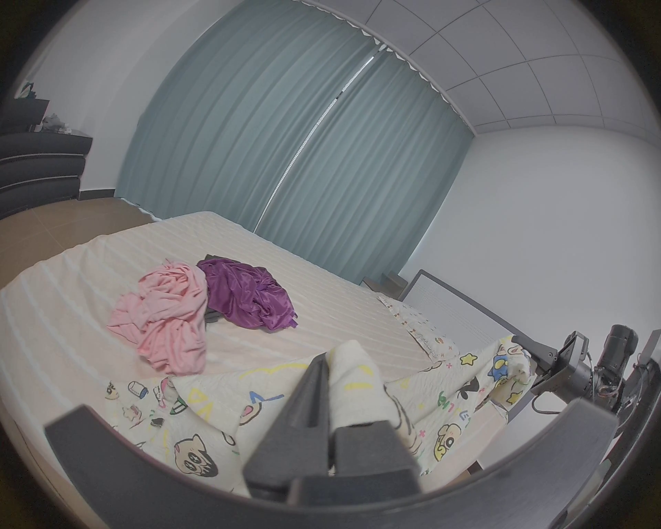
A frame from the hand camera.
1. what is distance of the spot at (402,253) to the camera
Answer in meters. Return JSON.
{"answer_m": 2.005}
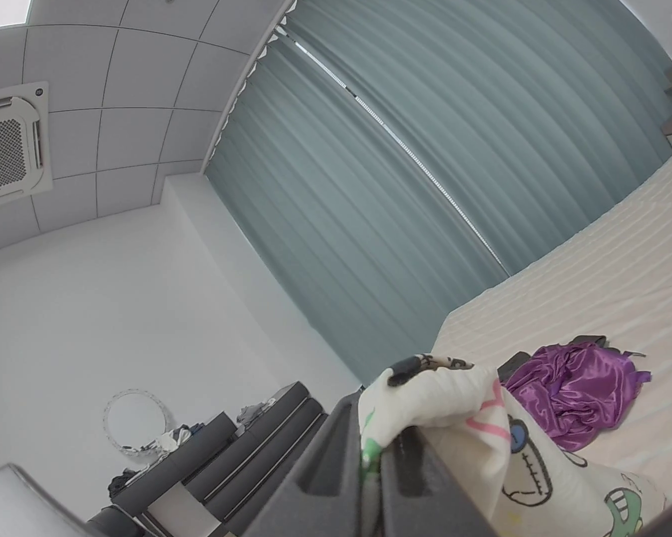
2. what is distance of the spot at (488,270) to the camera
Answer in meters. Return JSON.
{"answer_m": 1.411}
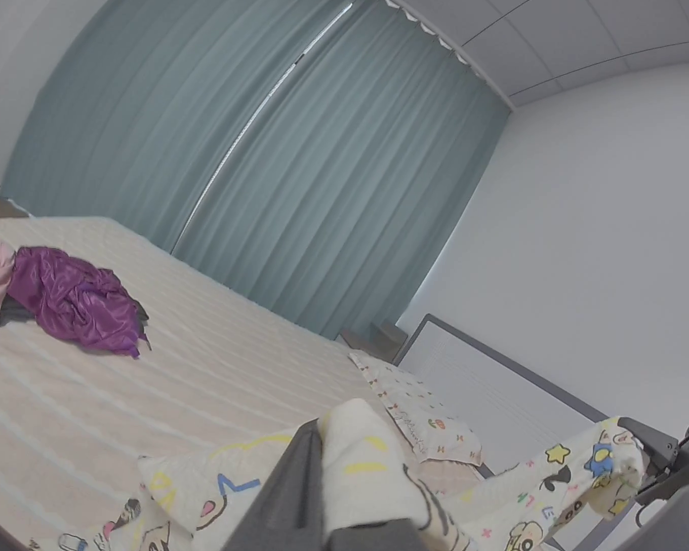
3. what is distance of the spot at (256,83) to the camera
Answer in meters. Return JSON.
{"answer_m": 1.418}
